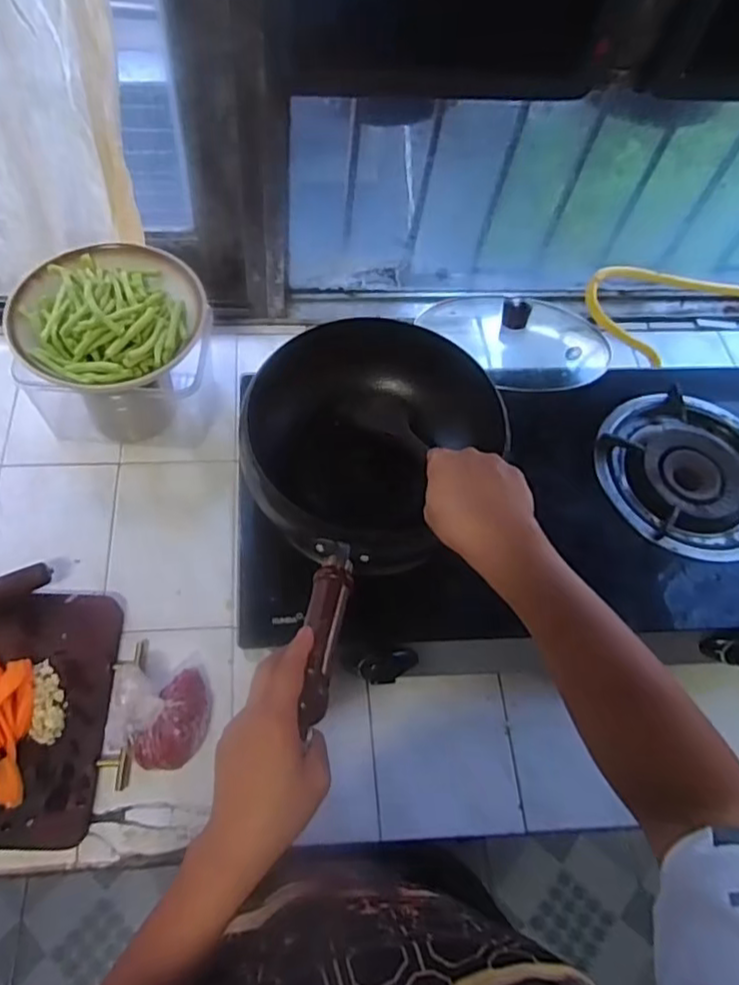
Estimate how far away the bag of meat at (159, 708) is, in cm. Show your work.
Endpoints: (182, 663), (182, 767)
Real size ≈ 10.8 cm
Apparent size = 767 - 663 = 104 px
Focal length ≈ 640 px
Distance = focal length · real size / apparent size = 640 · 10.8 / 104 = 66.5 cm
